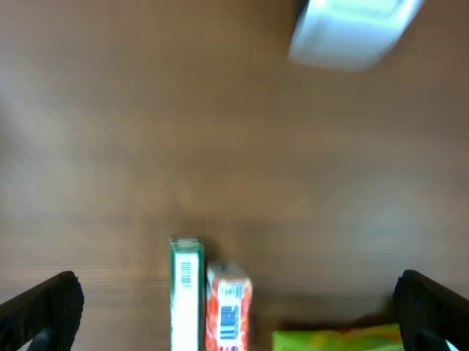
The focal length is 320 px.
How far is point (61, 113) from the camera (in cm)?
23.5
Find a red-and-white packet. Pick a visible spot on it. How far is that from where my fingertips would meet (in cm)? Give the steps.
Where the fingertips would meet: pixel (236, 288), depth ≈ 9.5 cm
Red-and-white packet: pixel (230, 286), depth ≈ 21.1 cm
Ahead = object depth − fingertip depth = 21.1 − 9.5 = 11.6 cm
Right of the fingertips ≈ -0.6 cm
Down from the fingertips ≈ 4.0 cm
Straight-line distance = √(ahead² + right² + down²) = √(11.6² + (-0.6)² + 4.0²) = 12.3 cm
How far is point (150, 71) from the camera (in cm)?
24.7
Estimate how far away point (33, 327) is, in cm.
7.4
